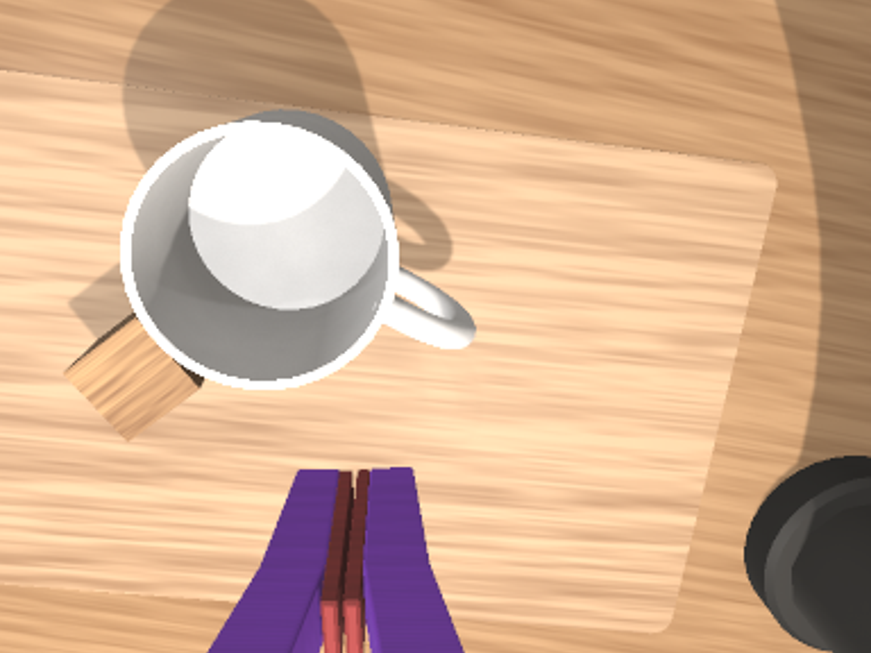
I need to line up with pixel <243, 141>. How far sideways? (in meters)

Left by 0.054 m

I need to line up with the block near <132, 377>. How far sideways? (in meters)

Left by 0.092 m

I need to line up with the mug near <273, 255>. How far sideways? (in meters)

Left by 0.045 m

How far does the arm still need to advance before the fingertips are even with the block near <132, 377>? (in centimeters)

14.1 cm

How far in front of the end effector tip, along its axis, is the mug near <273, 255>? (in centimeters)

17.6 cm

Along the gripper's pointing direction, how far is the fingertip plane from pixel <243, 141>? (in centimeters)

17.9 cm

